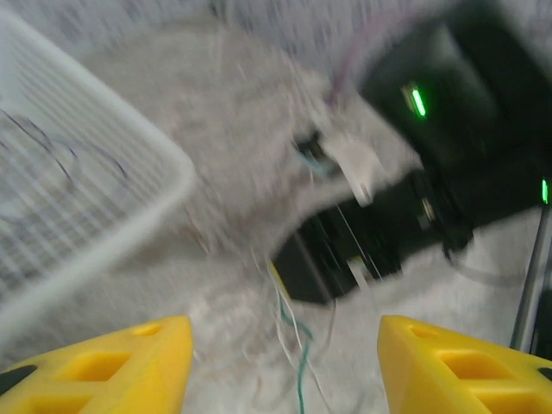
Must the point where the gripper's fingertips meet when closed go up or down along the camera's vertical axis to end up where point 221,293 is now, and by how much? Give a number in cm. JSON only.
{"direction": "down", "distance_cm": 5.2}

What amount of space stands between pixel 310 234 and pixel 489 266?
1.061 feet

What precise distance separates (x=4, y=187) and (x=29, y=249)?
0.282ft

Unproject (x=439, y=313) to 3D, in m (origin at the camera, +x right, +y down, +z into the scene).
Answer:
(0.179, 0.119, 0.379)

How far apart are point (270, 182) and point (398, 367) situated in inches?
14.62

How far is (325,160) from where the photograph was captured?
0.819 feet

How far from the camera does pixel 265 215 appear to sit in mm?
411

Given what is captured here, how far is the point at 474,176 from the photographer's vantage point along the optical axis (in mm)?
181

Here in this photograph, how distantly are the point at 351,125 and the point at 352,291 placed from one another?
14.65 inches

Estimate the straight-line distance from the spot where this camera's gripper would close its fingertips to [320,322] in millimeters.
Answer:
269

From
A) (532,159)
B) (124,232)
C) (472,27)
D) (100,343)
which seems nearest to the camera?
(100,343)

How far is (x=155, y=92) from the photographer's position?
50.1 centimetres

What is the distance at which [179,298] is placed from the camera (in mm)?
332

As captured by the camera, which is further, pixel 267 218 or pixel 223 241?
pixel 267 218

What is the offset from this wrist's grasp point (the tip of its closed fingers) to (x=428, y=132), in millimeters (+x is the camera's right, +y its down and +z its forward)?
(71, -72, 71)

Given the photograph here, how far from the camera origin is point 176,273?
1.136ft

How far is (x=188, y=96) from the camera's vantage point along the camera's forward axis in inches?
20.06

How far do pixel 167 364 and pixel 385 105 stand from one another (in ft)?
0.464

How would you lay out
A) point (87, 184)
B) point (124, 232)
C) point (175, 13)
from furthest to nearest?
1. point (175, 13)
2. point (87, 184)
3. point (124, 232)

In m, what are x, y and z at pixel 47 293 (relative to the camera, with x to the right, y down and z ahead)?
(-0.149, 0.055, 0.214)

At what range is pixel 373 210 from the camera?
23.0 cm

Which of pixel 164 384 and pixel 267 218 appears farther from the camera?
pixel 267 218

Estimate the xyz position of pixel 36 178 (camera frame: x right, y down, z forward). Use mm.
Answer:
(-269, -33, 370)

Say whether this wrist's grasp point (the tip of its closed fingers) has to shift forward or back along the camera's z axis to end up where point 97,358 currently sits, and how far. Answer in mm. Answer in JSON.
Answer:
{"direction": "back", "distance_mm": 21}

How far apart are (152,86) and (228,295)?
0.346m

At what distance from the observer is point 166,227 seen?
0.375 meters
